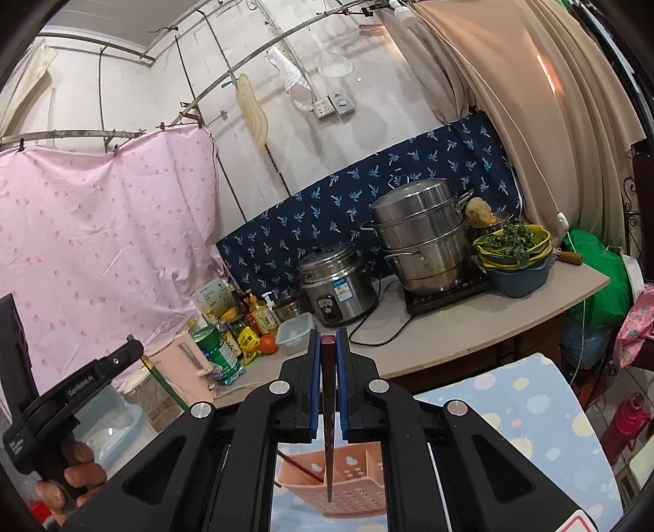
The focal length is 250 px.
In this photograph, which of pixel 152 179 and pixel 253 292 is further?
pixel 253 292

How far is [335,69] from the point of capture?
770 mm

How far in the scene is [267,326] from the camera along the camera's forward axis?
108.5cm

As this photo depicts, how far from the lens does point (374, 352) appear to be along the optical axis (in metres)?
0.681

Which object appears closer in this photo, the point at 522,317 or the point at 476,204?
the point at 522,317

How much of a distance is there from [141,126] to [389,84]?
136.3 centimetres

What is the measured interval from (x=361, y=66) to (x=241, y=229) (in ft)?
3.339

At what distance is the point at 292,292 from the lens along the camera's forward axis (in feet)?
3.836

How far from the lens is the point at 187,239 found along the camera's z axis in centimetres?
103.8

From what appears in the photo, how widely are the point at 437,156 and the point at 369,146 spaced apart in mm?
320

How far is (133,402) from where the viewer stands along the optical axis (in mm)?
464

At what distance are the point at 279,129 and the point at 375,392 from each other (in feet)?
4.255

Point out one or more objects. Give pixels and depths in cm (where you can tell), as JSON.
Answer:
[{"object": "dotted cloth", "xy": [510, 413], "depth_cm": 31.6}, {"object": "dark red chopstick", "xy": [329, 441]}]

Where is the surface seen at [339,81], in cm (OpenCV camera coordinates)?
(5.3, -93.0, 95.9)

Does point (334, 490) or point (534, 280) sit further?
point (534, 280)

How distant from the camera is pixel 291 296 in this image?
1.141 metres

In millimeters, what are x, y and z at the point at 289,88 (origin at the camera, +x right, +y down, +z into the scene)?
(-154, -733, 789)

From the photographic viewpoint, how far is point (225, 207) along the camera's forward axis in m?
1.281
